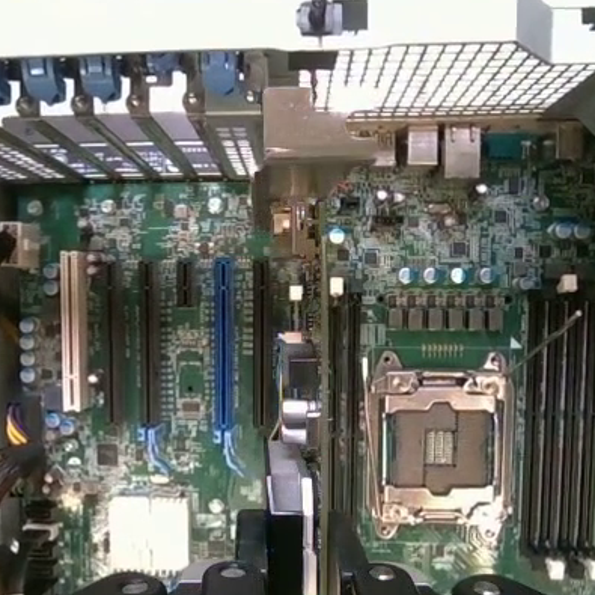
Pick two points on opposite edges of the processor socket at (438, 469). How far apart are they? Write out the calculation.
Physical span ~ 8.2 cm
Endpoints: (438, 524), (440, 370)
Span in pixels = sqrt((440 - 438)**2 + (524 - 370)**2) = 154 px
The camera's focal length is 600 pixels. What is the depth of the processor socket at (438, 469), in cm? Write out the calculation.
Depth = focal length * physical span / span in pixels = 600 * 8.2 / 154 = 31.9 cm
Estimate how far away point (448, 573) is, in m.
0.32
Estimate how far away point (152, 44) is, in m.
0.17
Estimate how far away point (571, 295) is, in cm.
30.4
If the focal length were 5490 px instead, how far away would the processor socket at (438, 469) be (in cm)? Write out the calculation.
Depth = focal length * physical span / span in pixels = 5490 * 8.2 / 154 = 292.3 cm
